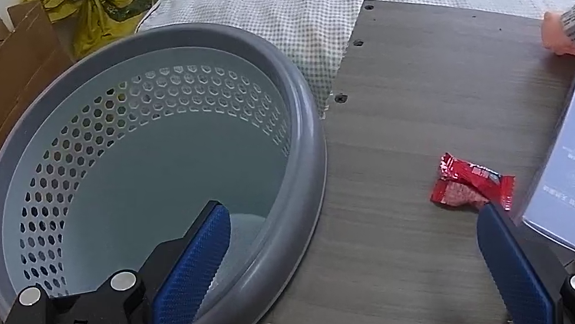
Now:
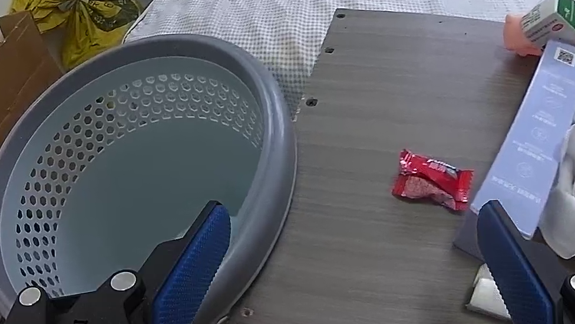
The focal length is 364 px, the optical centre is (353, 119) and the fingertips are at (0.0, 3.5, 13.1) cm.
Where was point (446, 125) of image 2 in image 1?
[486, 127]
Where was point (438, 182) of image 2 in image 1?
[480, 188]
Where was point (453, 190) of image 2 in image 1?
[496, 197]
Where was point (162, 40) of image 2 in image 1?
[177, 29]
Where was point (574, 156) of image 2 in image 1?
out of view
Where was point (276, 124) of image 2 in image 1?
[305, 121]
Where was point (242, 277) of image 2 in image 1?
[269, 290]
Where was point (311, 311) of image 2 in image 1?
out of view
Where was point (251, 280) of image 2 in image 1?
[279, 293]
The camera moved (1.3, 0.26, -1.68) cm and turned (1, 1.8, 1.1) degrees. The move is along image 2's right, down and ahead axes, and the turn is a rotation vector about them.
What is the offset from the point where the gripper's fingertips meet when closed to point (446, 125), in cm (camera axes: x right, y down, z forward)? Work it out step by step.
In image 1: (486, 127)
Lens distortion: too large to triangulate
Estimated depth ≈ 23.2 cm
Right of the camera ≈ 6.1 cm
Down from the camera ≈ 0.4 cm
Offset = (right, down, depth) - fingertips = (6.1, 0.4, 23.2) - (0.0, 3.5, 13.1) = (6.1, -3.1, 10.1) cm
Between the fingers? no
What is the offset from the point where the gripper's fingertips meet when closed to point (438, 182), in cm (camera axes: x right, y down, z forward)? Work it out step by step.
In image 1: (480, 188)
Lens distortion: too large to triangulate
Estimated depth ≈ 18.9 cm
Right of the camera ≈ 4.6 cm
Down from the camera ≈ 3.3 cm
Offset = (right, down, depth) - fingertips = (4.6, 3.3, 18.9) - (0.0, 3.5, 13.1) = (4.6, -0.2, 5.8) cm
Between the fingers? no
